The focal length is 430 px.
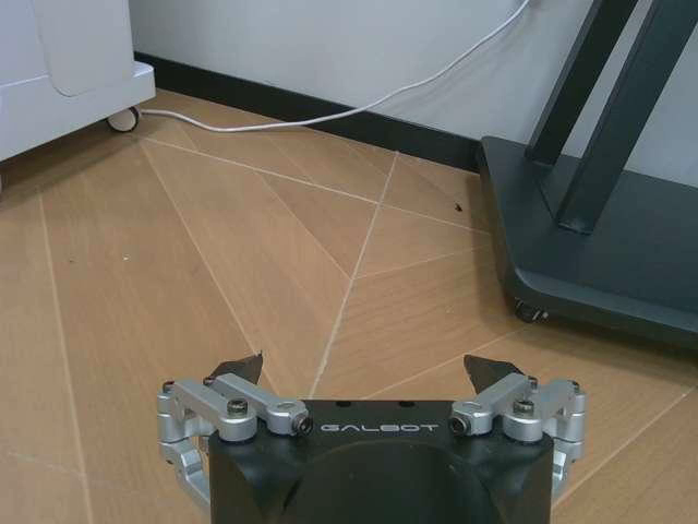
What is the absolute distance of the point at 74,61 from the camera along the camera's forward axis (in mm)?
503

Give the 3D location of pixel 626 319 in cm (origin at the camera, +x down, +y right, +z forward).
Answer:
(5.0, 27.2, 40.7)

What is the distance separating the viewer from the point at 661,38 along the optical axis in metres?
0.413

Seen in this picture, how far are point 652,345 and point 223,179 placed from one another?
60.1 centimetres

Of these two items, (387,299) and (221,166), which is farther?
(221,166)

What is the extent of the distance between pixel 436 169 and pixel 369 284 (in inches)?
15.83

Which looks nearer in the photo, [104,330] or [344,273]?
[104,330]

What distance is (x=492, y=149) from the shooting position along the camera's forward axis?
2.266ft

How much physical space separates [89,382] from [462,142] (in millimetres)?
718

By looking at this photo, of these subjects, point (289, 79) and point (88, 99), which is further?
point (289, 79)

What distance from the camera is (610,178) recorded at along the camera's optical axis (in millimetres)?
471

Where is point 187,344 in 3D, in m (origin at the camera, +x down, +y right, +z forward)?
(0.069, -0.139, 0.380)

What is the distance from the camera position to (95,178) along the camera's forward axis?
56.5cm

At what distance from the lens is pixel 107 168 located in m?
0.592

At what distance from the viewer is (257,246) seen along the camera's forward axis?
20.28 inches

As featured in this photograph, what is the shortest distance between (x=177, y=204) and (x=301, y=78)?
0.406m

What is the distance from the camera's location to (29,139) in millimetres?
472

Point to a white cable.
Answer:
[332, 117]
